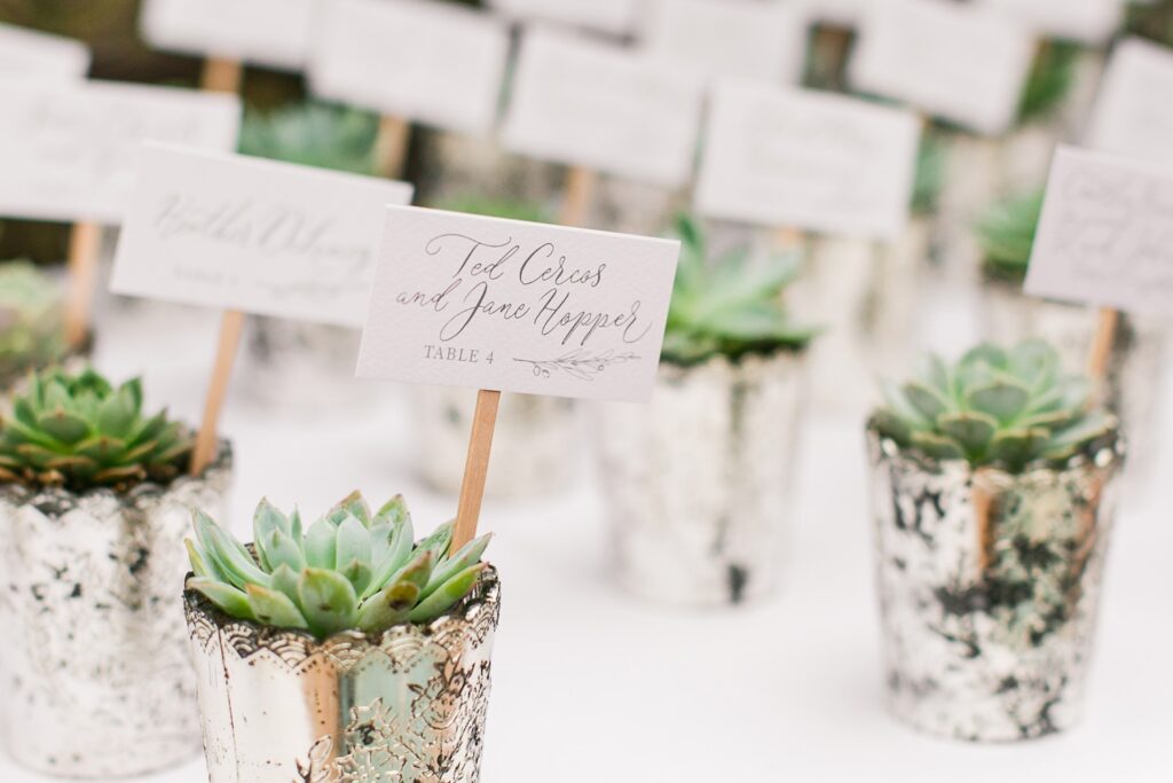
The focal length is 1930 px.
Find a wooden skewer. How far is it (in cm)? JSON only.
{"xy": [475, 468], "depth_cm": 54.6}
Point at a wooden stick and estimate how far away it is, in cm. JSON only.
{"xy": [217, 390], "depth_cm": 61.0}
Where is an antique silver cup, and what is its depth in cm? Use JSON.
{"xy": [990, 590], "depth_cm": 60.3}
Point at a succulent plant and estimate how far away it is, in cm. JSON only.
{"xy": [332, 570], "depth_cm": 51.4}
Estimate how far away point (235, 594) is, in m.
0.506
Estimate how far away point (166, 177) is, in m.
0.596
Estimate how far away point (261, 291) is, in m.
0.610
